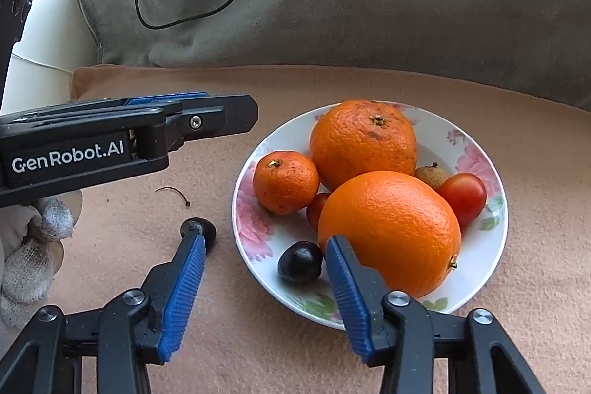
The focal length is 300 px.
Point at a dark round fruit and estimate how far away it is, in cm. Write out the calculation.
Pixel: (299, 266)
Edge pixels: (300, 241), (300, 285)
Size in the image = 285 - 241 = 44 px
Physical size: about 2.3 cm
Distance = focal length * physical size / size in the image = 300 * 2.3 / 44 = 15.7 cm
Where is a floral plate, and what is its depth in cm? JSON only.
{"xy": [264, 235], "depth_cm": 17.9}
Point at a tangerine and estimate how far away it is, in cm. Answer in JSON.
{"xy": [400, 226], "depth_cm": 11.5}
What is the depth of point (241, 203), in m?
0.192
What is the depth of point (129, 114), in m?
0.077
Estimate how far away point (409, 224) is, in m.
0.113
